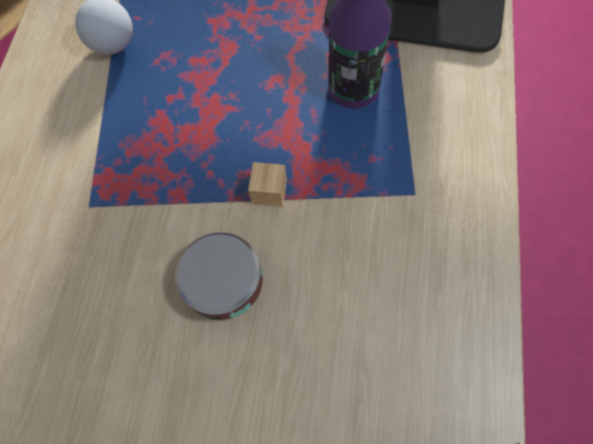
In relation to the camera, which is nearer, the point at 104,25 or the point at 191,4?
the point at 104,25

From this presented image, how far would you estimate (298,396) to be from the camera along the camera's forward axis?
500 mm

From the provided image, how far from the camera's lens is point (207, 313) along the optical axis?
1.653ft

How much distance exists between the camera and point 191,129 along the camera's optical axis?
622mm

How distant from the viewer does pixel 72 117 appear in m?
0.638

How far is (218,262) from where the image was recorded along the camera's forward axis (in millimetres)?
520

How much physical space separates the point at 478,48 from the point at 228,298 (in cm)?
42.4

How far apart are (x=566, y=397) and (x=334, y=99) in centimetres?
111.0

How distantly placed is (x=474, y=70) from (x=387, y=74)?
0.343ft

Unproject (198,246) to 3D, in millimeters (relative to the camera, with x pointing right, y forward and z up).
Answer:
(-98, 527, -25)

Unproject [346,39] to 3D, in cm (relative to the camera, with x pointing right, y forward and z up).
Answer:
(4.9, 52.0, 18.1)

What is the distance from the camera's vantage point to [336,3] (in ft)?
1.705

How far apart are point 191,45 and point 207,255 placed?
0.303m

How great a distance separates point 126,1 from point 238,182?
0.323 m

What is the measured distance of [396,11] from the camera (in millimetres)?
664

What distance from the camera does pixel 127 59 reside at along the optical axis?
66.8 centimetres

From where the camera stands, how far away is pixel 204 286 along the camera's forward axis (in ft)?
1.675

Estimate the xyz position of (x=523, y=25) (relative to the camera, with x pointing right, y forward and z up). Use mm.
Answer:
(771, 1783, 669)

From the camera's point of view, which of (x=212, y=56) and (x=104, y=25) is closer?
(x=104, y=25)

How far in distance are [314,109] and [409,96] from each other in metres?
0.115
